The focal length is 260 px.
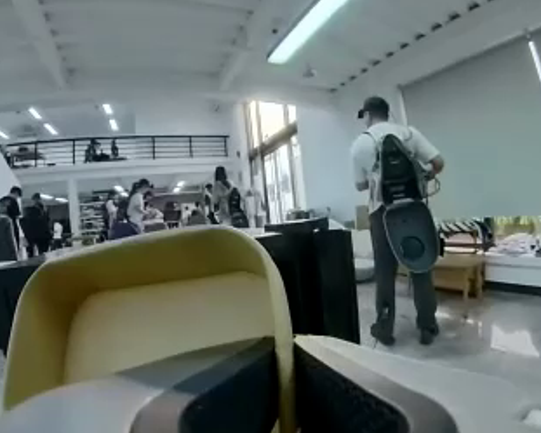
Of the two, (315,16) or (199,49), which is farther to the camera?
(199,49)

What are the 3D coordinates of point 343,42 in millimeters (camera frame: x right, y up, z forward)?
(822, 2007, 2614)

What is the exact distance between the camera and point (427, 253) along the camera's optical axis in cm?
157.8

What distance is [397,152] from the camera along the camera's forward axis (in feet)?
5.183

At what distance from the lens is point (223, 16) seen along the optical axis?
2057 millimetres

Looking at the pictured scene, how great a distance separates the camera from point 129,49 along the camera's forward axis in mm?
2306

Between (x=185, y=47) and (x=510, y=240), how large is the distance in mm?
4057

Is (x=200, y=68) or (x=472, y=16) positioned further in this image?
(x=200, y=68)

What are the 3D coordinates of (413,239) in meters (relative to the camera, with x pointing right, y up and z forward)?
(0.947, -0.158, 1.613)

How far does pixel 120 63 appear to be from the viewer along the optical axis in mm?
2518

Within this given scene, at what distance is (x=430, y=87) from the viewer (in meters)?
2.827

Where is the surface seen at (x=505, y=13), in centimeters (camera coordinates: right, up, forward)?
(226.1, 198.0, 158.7)

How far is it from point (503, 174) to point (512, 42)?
4.812 feet

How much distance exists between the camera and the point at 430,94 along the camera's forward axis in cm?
285.5

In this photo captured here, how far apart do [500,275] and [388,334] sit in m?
1.465

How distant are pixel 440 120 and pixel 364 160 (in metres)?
1.949

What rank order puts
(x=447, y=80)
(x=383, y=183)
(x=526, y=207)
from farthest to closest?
(x=447, y=80) → (x=526, y=207) → (x=383, y=183)

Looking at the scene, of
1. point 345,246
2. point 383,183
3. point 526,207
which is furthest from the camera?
point 526,207

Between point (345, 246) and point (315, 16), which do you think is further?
point (315, 16)

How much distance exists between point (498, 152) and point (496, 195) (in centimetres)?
50.2

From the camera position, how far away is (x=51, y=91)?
231.0 cm

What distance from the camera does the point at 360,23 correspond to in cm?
226.3

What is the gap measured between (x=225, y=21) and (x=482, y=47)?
2.751 meters
